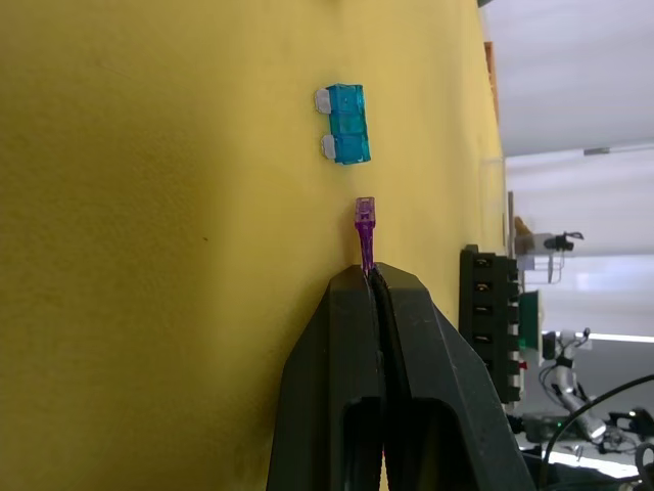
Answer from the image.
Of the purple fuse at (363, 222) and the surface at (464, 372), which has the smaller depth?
The surface at (464, 372) is in front.
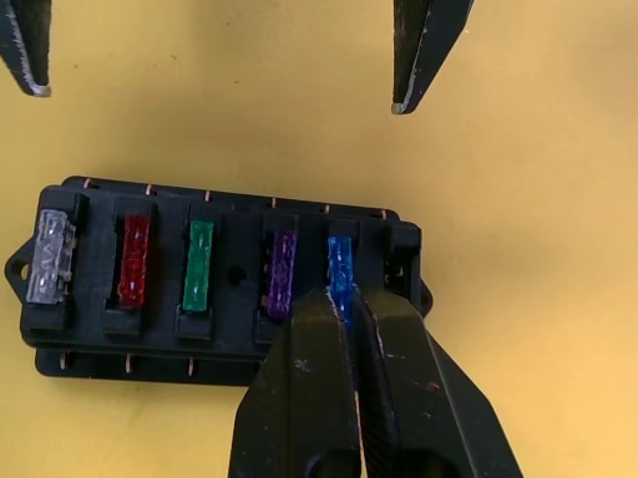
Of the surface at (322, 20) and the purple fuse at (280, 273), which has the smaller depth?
The purple fuse at (280, 273) is in front.
